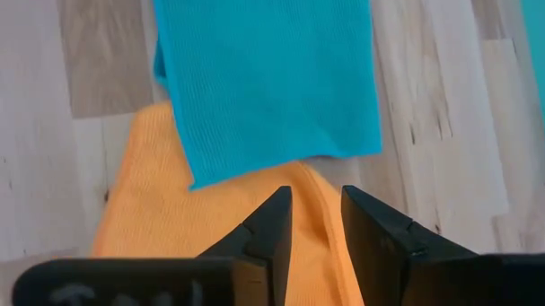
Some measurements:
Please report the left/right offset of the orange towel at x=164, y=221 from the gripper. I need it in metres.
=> Around 0.085 metres to the left.
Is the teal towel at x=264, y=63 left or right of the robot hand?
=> Confirmed: left.
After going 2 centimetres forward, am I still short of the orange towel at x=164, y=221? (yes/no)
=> Yes.
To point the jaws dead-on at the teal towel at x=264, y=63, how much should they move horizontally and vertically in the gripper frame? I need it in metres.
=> It's 0.027 metres to the left and 0.039 metres up.
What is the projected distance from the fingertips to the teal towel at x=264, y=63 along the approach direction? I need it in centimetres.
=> Close to 10.2 centimetres.
